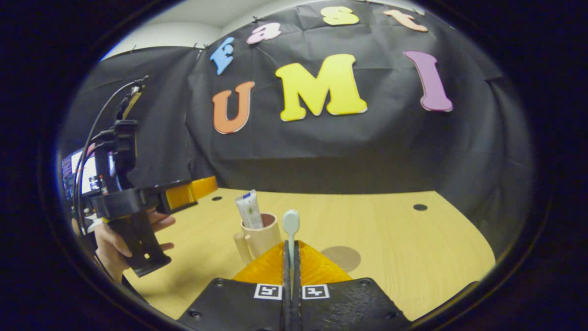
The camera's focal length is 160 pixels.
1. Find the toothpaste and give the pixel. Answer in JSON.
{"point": [249, 210]}
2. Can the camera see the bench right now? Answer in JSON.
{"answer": true}
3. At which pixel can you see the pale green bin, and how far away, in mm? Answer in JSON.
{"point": null, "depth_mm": null}
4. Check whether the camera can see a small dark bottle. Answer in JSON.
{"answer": false}
